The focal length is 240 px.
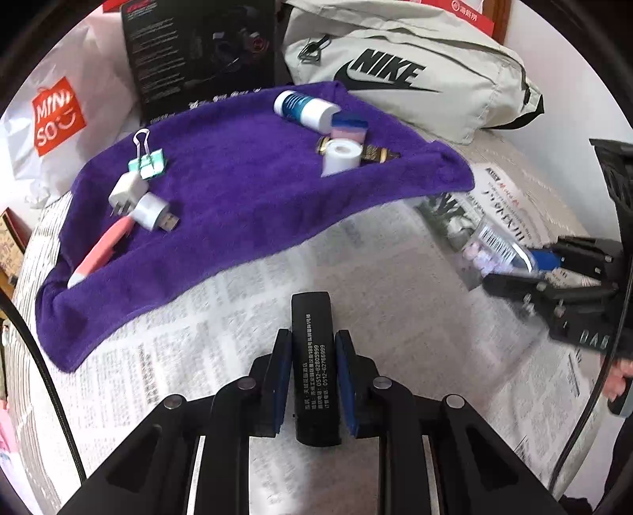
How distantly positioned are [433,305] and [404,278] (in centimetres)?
2.6

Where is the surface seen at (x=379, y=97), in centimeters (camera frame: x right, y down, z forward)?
(8.9, -23.8, 25.4)

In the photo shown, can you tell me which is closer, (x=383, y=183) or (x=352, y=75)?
(x=383, y=183)

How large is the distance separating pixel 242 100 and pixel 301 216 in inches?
8.13

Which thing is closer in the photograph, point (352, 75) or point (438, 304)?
point (438, 304)

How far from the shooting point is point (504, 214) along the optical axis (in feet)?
0.615

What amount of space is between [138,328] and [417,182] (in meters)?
0.231

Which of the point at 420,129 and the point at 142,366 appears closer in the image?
the point at 142,366

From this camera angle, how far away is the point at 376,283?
0.480ft

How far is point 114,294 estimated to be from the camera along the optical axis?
0.109 meters

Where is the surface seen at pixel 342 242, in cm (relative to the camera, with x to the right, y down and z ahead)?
(2.0, -2.2, 16.1)

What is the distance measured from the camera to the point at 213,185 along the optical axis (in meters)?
0.180

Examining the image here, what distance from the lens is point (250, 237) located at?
13.6 centimetres

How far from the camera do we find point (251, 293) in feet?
0.459

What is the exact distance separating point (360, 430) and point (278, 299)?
90mm

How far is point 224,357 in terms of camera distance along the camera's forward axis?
12.0 cm

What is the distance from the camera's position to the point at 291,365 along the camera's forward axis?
10.4 cm

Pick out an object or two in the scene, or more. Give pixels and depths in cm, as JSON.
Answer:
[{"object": "flat black bar", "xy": [315, 357], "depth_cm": 10.7}, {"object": "tape roll", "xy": [340, 157], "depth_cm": 15.9}, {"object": "plug", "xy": [127, 190], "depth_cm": 14.7}, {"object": "binder clip", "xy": [148, 163], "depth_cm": 18.0}, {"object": "purple towel", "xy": [245, 190], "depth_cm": 17.7}, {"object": "white tube", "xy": [307, 109], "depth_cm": 20.6}]
